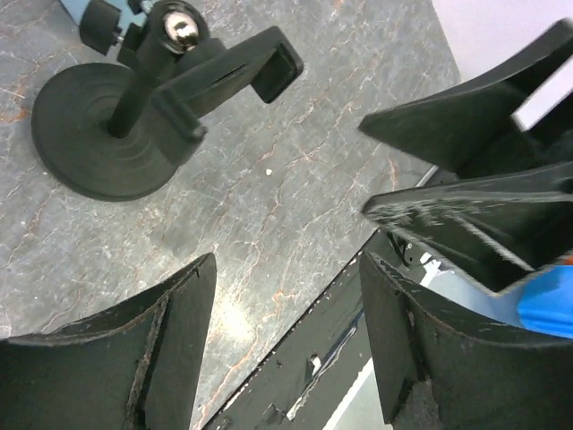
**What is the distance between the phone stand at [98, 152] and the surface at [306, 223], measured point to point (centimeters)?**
22.2

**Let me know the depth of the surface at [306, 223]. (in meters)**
0.404

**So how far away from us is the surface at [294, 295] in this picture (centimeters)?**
38.7

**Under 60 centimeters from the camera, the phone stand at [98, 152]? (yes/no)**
yes

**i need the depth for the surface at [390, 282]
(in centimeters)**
10.5

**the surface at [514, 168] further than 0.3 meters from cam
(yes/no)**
no

